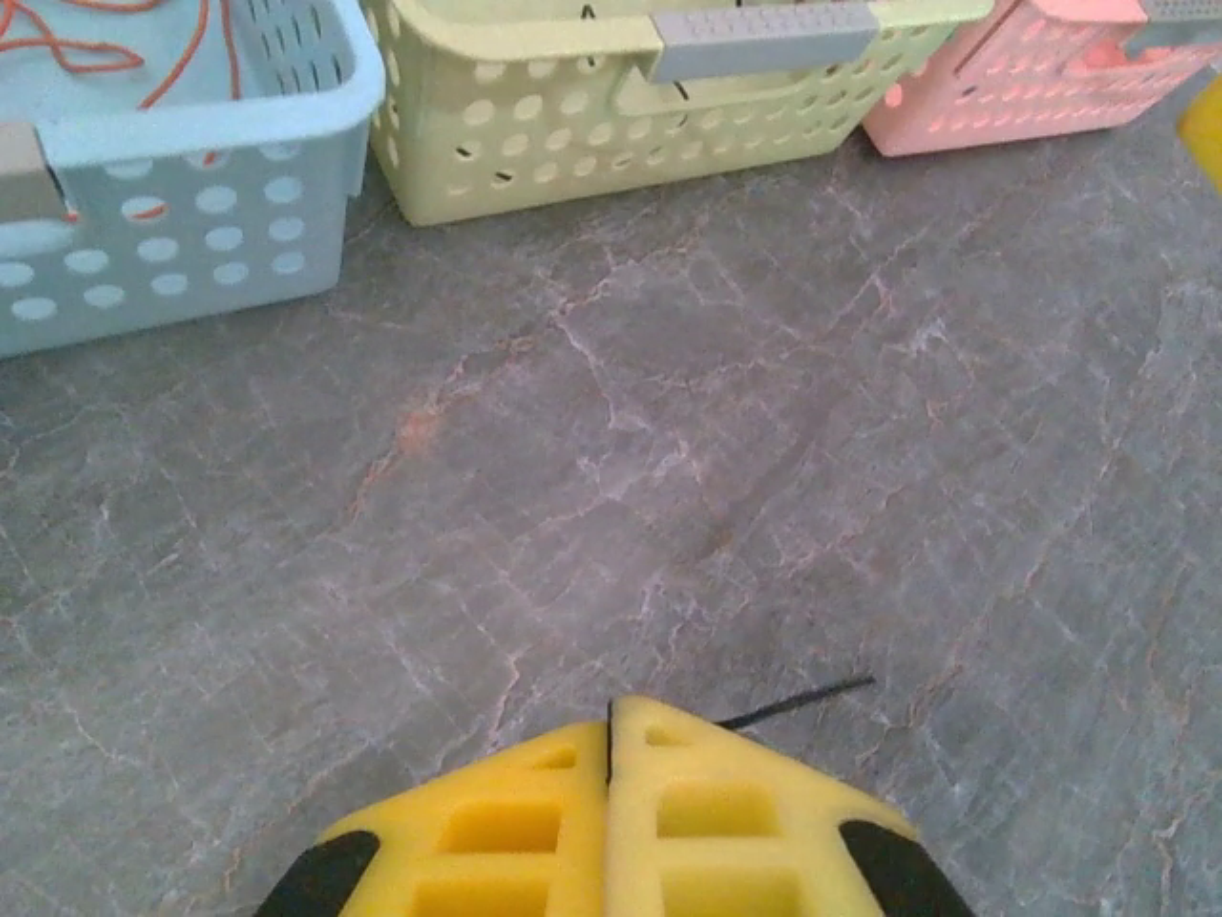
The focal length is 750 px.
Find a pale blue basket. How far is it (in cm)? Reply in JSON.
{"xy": [249, 228], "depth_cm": 17.9}
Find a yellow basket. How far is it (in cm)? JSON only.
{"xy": [524, 104], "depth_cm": 20.1}
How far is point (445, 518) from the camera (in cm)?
21.3
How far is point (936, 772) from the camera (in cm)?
23.1
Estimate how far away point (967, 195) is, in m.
0.343
